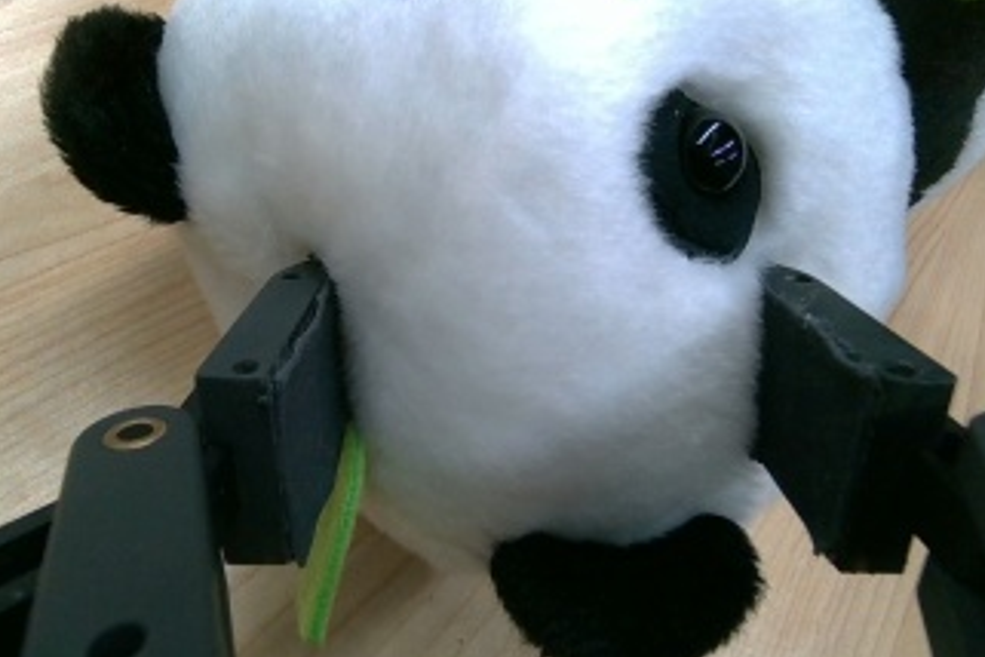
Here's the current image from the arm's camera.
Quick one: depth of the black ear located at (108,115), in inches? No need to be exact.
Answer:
4 inches.
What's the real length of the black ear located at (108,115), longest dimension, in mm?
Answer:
28 millimetres.
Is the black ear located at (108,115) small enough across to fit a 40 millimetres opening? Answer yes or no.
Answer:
Yes.
